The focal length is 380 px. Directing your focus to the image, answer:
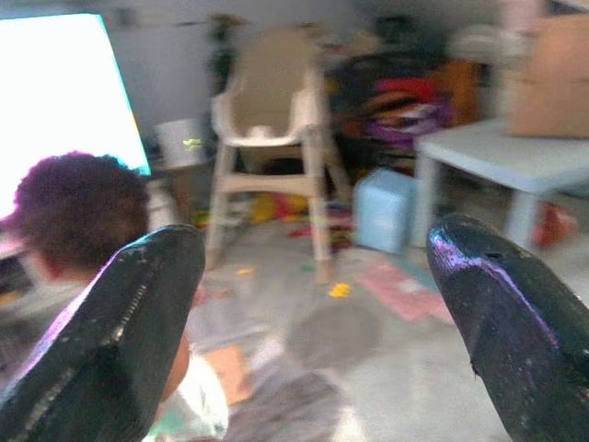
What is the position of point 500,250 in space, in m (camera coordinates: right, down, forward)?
(0.040, 0.006, 0.073)

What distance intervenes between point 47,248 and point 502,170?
3.353 ft

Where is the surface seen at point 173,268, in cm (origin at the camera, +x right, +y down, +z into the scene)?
(-2.6, 1.0, 7.9)

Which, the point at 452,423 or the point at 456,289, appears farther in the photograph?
the point at 452,423

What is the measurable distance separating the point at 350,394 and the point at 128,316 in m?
1.033

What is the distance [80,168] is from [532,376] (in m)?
0.514

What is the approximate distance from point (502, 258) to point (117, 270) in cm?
7.3

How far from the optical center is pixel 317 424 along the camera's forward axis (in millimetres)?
928

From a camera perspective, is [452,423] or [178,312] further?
[452,423]

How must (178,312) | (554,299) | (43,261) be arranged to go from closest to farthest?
(554,299) < (178,312) < (43,261)

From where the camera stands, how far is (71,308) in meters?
0.065

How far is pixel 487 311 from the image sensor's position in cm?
7.3

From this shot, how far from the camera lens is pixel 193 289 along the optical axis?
0.097 meters

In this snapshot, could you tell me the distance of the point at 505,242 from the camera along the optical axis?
7.5cm

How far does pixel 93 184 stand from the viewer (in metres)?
0.457

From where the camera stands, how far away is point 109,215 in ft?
1.496

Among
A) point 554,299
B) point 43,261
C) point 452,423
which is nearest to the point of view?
point 554,299

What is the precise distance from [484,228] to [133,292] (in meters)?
0.073

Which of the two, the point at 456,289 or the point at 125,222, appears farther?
the point at 125,222

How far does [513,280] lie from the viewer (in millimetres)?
67

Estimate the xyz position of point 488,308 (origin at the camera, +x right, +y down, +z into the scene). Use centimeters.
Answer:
(3.7, 1.7, 7.2)

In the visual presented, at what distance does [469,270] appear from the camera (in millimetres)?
77

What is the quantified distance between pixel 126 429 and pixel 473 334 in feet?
0.226
